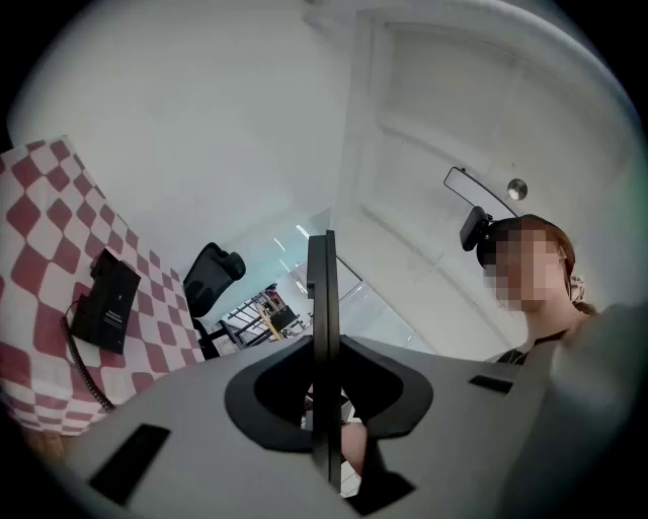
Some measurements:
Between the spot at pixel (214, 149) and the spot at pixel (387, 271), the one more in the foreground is the spot at pixel (214, 149).
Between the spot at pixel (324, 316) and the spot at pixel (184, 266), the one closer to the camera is the spot at pixel (324, 316).
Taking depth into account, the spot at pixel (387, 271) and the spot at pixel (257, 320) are 104.4 in apart.
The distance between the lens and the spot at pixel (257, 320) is 112.9 in.
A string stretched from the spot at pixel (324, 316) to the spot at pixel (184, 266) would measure 64.9 in.
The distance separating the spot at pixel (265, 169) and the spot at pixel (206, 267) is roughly 35.3 in.
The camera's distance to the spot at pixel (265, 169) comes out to 43.7 in.
